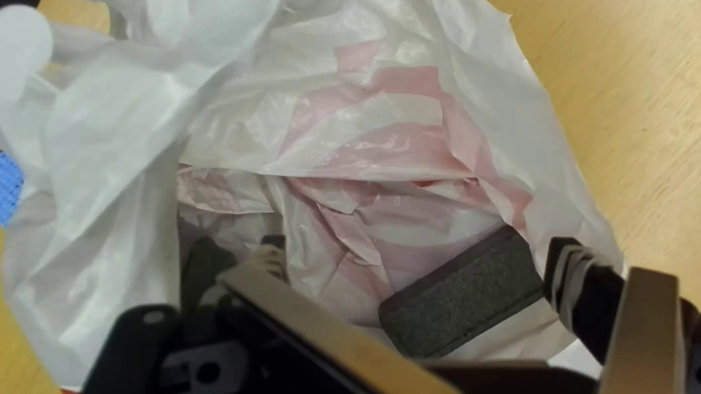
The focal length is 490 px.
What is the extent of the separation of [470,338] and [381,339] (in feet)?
0.227

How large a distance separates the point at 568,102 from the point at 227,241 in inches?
10.93

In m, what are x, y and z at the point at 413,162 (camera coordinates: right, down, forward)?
(0.044, -0.024, 0.346)

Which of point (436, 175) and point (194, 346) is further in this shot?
point (436, 175)

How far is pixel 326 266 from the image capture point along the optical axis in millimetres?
391

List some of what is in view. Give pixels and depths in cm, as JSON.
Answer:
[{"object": "dark grey block", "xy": [463, 294], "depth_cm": 37.1}]

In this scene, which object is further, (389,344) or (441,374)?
(389,344)

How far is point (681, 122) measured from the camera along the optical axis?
36.2 cm

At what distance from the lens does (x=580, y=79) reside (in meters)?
0.354

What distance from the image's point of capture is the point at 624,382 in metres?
0.083

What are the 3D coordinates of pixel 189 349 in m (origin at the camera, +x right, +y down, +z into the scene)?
(-0.035, 0.033, 0.104)

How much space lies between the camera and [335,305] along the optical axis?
401 millimetres

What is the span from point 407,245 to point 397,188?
4.8cm

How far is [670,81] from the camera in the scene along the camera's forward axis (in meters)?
0.353

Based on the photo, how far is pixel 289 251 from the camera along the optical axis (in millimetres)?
384

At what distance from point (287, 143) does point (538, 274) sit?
208 millimetres

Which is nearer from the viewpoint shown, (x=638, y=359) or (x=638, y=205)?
(x=638, y=359)

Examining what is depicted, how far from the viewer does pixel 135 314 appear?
0.328 feet
